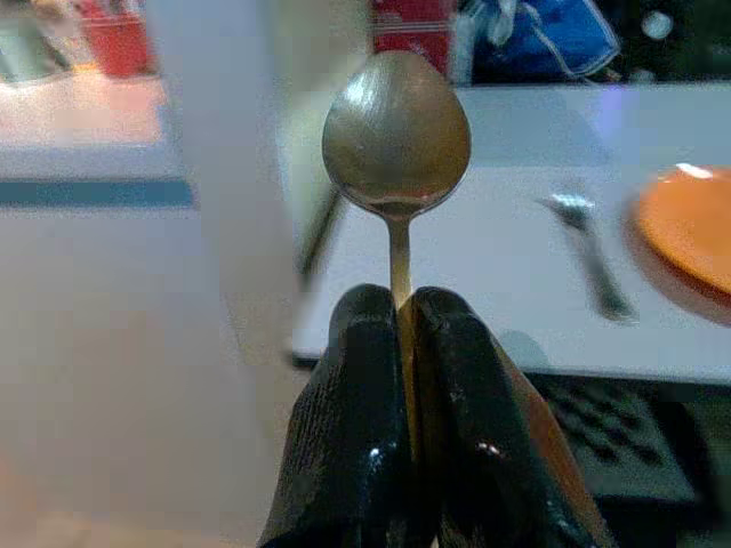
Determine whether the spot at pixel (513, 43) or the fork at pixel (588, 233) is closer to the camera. The fork at pixel (588, 233).
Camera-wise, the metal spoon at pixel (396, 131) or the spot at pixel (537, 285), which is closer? The metal spoon at pixel (396, 131).
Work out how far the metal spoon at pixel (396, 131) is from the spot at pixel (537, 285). 23.7 cm.
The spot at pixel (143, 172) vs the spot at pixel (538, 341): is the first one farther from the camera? Yes.
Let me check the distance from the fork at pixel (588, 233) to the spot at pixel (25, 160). 49.1 cm.
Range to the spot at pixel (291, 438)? 6.3 cm.
